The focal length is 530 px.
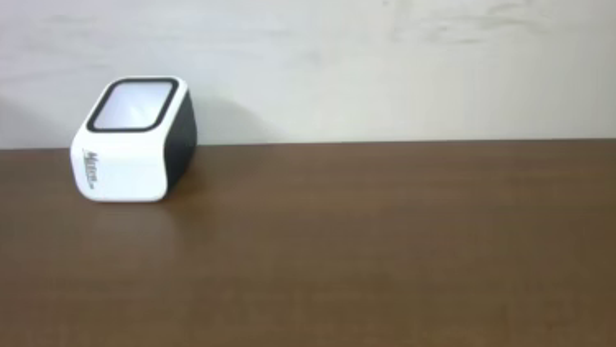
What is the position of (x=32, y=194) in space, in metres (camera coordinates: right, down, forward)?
(-0.274, 0.023, 0.581)

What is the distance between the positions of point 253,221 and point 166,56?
246mm

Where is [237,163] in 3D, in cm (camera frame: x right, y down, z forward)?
(-7.5, -1.0, 60.6)

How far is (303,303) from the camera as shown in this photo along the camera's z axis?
37.8cm

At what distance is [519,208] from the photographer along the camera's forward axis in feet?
1.524

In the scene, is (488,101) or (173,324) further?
(488,101)

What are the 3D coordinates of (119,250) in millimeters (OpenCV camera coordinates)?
(-155, 65, 469)

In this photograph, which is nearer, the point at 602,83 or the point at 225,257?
the point at 225,257

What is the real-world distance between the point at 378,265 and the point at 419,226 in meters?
0.068

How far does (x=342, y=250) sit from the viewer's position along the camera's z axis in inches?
17.06

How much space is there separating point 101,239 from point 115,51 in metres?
0.244

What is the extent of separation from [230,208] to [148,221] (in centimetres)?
7.3

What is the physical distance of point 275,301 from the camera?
0.384 m

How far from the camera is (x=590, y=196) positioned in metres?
0.471

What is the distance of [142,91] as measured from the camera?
1.911 feet

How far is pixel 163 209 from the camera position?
1.724ft

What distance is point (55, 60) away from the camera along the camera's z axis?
65.1 cm

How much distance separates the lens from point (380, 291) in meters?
0.379

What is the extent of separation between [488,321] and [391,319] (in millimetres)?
65

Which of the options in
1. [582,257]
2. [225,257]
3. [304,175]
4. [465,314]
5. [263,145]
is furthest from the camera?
[263,145]

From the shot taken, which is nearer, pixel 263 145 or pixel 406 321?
pixel 406 321

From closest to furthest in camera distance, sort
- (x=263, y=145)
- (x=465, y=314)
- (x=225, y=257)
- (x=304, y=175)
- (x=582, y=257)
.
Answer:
(x=465, y=314) < (x=582, y=257) < (x=225, y=257) < (x=304, y=175) < (x=263, y=145)

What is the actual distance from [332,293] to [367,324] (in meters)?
0.042
